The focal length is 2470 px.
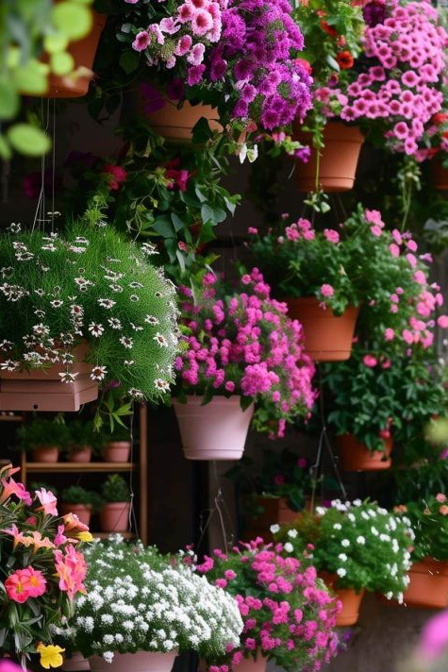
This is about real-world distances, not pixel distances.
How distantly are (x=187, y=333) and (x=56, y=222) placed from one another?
2.24 feet

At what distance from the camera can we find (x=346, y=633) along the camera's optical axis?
8934 millimetres

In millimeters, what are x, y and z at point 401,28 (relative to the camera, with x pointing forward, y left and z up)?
(8359, -601, 1040)

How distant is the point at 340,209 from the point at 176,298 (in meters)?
3.82

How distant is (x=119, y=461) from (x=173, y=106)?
4.00 metres

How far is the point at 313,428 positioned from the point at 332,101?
162 cm

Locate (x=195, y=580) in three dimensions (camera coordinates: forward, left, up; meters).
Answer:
(6.47, 0.07, -0.64)

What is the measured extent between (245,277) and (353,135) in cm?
102

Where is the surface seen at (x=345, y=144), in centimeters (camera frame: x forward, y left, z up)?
(837, -41, 65)

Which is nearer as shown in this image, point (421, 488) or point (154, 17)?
point (154, 17)

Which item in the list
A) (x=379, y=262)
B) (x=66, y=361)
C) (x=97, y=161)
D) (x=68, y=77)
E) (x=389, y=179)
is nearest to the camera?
(x=68, y=77)

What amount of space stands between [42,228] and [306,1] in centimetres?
233

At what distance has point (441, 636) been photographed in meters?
1.58

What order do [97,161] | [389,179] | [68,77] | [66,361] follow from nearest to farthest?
[68,77] < [66,361] < [97,161] < [389,179]

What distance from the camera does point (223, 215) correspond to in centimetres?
639

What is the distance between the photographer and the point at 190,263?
647 centimetres

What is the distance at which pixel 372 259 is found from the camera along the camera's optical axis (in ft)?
26.7

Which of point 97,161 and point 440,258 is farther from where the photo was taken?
point 440,258

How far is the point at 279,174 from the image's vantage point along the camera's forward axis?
10.3m

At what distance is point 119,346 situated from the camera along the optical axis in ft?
17.5

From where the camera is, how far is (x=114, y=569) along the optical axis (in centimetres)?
627

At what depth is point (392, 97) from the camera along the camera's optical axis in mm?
8341

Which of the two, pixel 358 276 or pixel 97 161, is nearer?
pixel 97 161
